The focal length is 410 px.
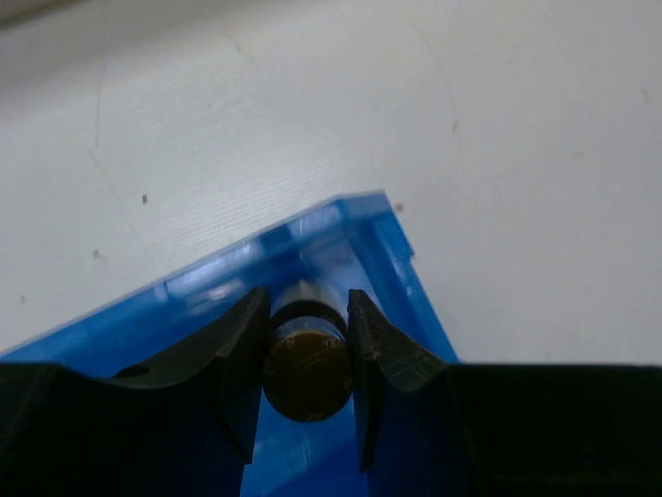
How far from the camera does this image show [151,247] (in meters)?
0.271

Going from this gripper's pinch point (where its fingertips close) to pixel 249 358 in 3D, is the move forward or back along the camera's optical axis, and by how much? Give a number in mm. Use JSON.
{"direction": "back", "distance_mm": 48}

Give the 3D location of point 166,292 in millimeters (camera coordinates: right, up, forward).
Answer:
(-63, -16, 161)

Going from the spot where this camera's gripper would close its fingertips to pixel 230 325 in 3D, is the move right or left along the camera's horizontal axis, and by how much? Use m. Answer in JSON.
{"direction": "left", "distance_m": 0.019}

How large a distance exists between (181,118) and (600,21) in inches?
12.74

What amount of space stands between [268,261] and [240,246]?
0.52 inches

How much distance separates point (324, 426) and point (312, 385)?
0.579 feet

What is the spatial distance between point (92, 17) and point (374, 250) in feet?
0.833

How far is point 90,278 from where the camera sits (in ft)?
0.873

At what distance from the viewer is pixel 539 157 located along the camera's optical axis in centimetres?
29.7

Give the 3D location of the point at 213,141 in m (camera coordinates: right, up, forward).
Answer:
(-0.076, 0.076, 0.279)

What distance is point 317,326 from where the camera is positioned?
114mm

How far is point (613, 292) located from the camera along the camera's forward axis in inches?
11.53

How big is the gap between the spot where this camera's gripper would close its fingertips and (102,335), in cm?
8.4

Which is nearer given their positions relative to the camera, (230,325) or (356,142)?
(230,325)

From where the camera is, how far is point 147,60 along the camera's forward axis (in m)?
0.280

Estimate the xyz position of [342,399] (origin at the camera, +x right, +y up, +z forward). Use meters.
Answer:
(0.005, -0.040, 0.111)

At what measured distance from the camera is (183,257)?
0.892ft

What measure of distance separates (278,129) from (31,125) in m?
0.166

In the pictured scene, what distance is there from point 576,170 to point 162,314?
0.299m

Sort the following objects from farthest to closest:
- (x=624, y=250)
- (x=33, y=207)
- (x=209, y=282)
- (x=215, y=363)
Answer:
(x=624, y=250) > (x=33, y=207) > (x=209, y=282) > (x=215, y=363)

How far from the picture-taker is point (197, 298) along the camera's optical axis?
165mm

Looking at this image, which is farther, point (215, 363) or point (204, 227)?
point (204, 227)

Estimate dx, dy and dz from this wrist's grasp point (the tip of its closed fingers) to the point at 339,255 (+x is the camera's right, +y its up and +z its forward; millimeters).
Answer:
(16, 15, 124)

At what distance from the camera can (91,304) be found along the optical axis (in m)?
0.265

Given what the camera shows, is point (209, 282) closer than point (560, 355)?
Yes

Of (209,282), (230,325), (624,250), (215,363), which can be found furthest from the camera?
(624,250)
